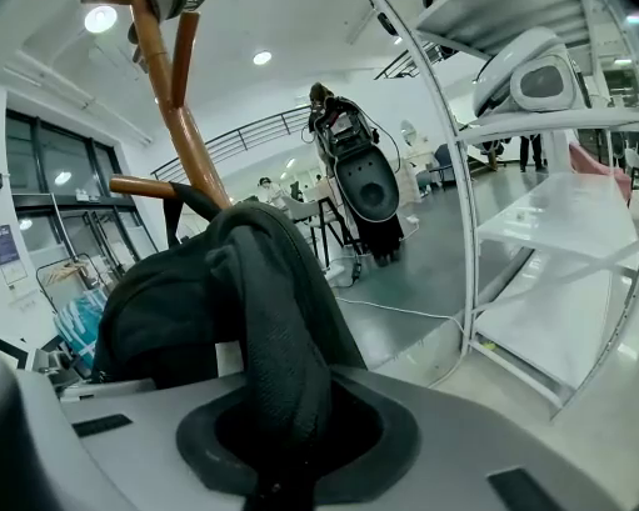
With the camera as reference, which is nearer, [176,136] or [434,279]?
[176,136]

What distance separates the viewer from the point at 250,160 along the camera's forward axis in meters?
5.35

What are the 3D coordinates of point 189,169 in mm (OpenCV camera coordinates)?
(-129, -91, 157)

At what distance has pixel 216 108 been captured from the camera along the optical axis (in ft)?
14.90

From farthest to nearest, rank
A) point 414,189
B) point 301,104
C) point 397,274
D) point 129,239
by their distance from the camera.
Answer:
1. point 301,104
2. point 129,239
3. point 414,189
4. point 397,274

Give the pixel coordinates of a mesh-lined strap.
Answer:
[273,336]

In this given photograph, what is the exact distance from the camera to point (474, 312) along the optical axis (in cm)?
72.3

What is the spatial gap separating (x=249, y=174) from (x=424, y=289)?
5860 millimetres

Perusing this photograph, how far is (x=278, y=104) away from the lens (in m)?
5.21

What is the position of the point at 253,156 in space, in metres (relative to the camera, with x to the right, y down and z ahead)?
(-2.019, -3.142, 5.360)

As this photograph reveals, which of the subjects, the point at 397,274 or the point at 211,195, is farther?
the point at 397,274

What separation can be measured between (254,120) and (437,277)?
6586 millimetres

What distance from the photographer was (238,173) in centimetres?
529.8

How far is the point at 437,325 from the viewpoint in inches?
30.73

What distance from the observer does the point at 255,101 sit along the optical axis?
4.93 m

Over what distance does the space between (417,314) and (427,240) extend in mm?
994

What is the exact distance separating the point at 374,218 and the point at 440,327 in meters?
0.74

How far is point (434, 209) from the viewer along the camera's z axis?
2403 millimetres
